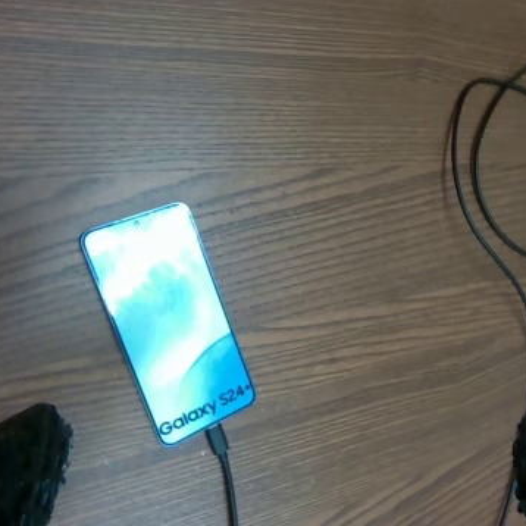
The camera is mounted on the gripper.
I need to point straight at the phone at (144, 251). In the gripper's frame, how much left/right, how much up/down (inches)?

4.1 in left / 2.5 in down

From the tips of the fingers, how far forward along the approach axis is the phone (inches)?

8.8 in

